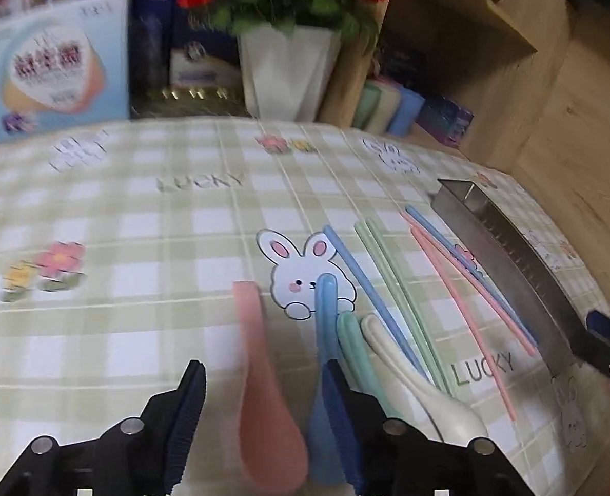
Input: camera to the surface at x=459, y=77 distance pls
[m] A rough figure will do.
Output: 0.69 m
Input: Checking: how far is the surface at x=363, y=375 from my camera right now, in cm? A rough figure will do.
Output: 20 cm
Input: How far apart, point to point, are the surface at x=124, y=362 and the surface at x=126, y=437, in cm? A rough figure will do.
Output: 12 cm
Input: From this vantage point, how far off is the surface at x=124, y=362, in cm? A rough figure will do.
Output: 16 cm
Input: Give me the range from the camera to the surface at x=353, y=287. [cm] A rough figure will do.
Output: 26 cm
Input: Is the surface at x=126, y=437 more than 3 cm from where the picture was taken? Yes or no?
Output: yes
